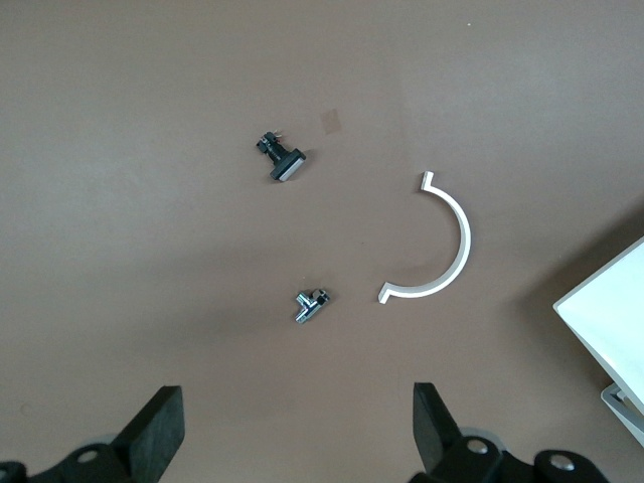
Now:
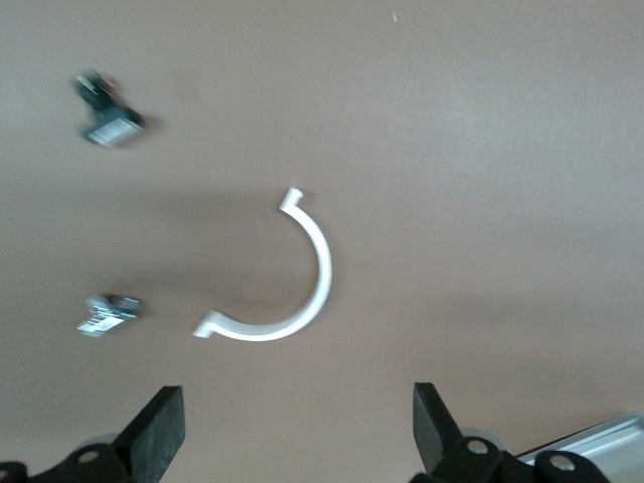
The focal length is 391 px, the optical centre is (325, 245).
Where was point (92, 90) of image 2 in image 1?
[269, 144]
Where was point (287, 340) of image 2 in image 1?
[446, 290]
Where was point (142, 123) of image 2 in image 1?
[305, 157]
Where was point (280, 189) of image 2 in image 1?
[416, 175]
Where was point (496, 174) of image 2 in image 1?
[581, 114]
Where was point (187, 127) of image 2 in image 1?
[337, 150]
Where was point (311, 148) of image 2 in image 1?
[430, 138]
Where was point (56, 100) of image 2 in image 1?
[243, 159]
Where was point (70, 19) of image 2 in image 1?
[244, 102]
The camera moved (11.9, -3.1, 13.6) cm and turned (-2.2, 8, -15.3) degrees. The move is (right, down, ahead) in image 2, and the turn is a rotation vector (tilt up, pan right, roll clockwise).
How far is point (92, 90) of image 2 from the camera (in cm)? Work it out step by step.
Match in image 1: (269, 144)
Lens distortion: small
Without the rotation = (269, 144) rotated by (2.2, -8, 15.3) degrees = (244, 106)
Disparity in x = 244 - 92 = 152 px
Pixels from centre = 244 - 325 = -81 px
Depth = (focal length * move right - pixels from centre * move ahead) / disparity = (391 * 11.9 - (-81) * 13.6) / 152 = (4652.9 - (-1101.6)) / 152 = 5754.5 / 152 = 37.9 cm
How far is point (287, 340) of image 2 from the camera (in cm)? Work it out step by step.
Match in image 1: (446, 290)
Lens distortion: small
Without the rotation = (446, 290) rotated by (2.2, -8, 15.3) degrees = (375, 296)
Disparity in x = 375 - 287 = 88 px
Pixels from centre = 375 - 325 = 50 px
Depth = (focal length * move right - pixels from centre * move ahead) / disparity = (391 * 11.9 - 50 * 13.6) / 88 = (4652.9 - 680) / 88 = 3972.9 / 88 = 45.1 cm
